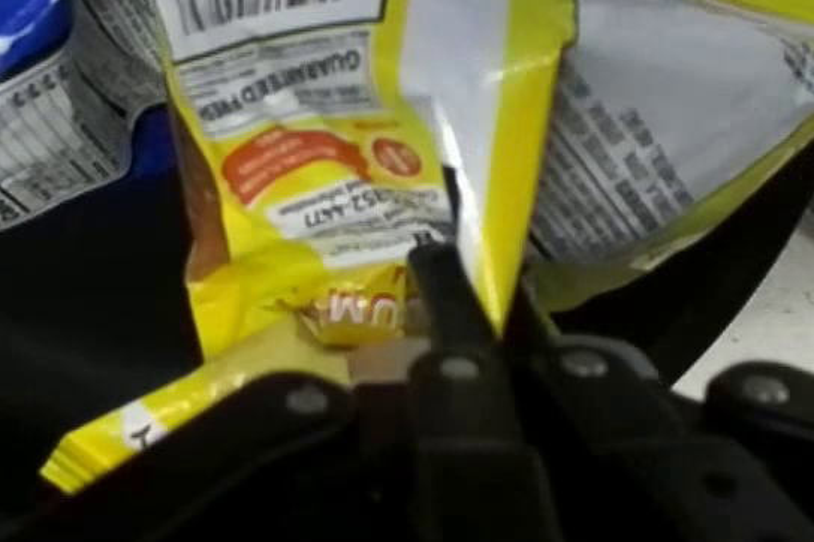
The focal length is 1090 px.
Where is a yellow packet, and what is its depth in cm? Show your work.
Position in the image: (367, 11)
Edges: (168, 78), (571, 20)
Size in the image = √((571 − 168)² + (78 − 20)²) = 407 px
Actual size ≈ 6.0 cm
Depth = focal length × actual size / size in the image = 1090 × 6.0 / 407 = 16.1 cm
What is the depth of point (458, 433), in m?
0.107
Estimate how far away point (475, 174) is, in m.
0.149
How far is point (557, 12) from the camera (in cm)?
14.8
